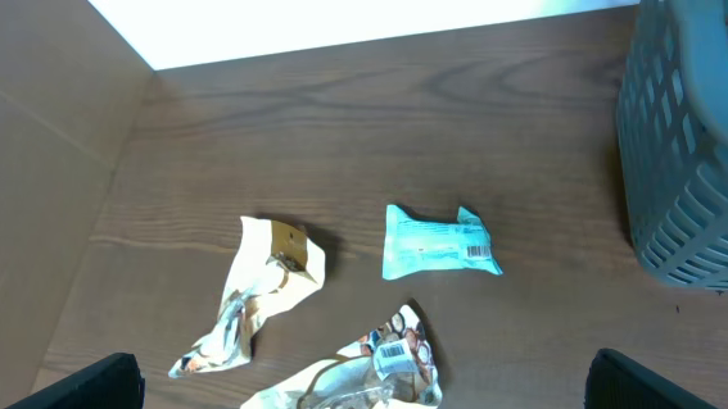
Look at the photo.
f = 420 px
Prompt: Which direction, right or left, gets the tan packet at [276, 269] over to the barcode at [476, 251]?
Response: Right

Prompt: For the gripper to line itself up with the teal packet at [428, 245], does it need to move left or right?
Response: Right

